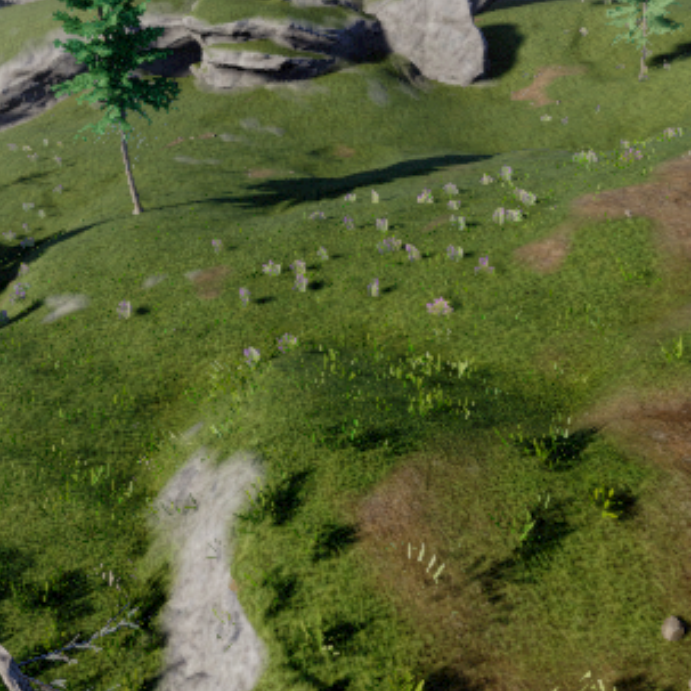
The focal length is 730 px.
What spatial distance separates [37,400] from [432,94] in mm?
43225

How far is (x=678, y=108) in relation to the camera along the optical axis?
45732 millimetres

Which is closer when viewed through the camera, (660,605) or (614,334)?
(660,605)

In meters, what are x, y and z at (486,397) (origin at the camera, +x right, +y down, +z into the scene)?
(3.19, 1.05, 18.24)

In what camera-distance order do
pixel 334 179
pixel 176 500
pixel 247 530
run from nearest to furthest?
pixel 247 530, pixel 176 500, pixel 334 179

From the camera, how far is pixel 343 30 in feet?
179

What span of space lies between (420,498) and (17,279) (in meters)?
23.0

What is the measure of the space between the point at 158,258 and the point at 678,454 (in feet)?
63.5

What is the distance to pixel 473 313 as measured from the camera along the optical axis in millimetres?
21703

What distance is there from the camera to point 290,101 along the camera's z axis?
166 feet

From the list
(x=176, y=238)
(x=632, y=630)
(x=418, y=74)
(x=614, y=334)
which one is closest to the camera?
(x=632, y=630)

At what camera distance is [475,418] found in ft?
55.4

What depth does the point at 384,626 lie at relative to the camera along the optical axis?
12191 mm

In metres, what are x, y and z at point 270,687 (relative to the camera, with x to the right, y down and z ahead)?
(-1.22, 4.92, 11.82)

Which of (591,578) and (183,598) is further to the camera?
(183,598)

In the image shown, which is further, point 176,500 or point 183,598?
point 176,500

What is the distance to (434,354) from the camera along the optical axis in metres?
20.6

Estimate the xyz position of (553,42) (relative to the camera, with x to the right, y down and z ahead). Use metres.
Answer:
(16.48, -24.57, 57.78)

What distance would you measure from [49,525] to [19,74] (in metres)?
51.2

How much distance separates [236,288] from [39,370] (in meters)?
6.99

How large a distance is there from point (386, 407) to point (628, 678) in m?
6.63

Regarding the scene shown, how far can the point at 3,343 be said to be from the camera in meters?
22.8

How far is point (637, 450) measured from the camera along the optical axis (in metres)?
14.8
